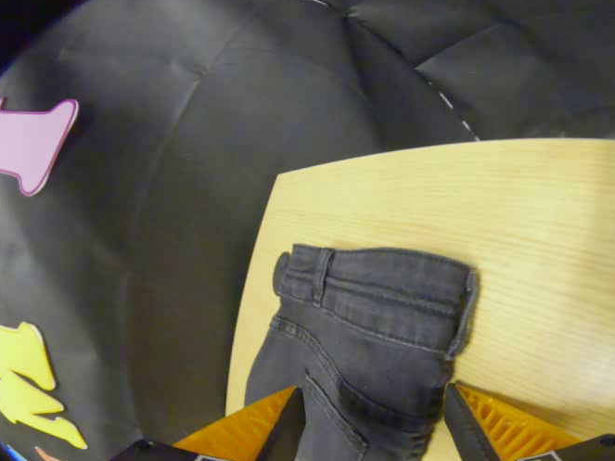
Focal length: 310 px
Input: Between the spot at column 202, row 154 and the spot at column 397, row 107, which is further from where the shot was taken?
[A] the spot at column 202, row 154
[B] the spot at column 397, row 107
Output: [B]
Input: In this image, is the spot at column 530, row 113 over 0.3 meters away from the camera?
[A] No
[B] Yes
Output: [B]
Input: Please tell me the depth of the spot at column 311, row 314 as seen from the camera.
[A] 0.53 meters
[B] 0.82 meters
[C] 0.22 meters
[D] 0.34 meters
Output: [C]
Input: I need to know which of the spot at column 161, row 87 and the spot at column 214, row 393 is farther from the camera.
[A] the spot at column 161, row 87
[B] the spot at column 214, row 393
Output: [B]
Input: The spot at column 530, row 113 from the spot at column 202, row 154, distance?
[A] 0.41 meters
[B] 0.76 meters
Output: [B]
Input: In the actual world, the spot at column 214, row 393 is how far from the spot at column 377, row 48?
[A] 0.51 meters
[B] 0.85 meters
Output: [B]
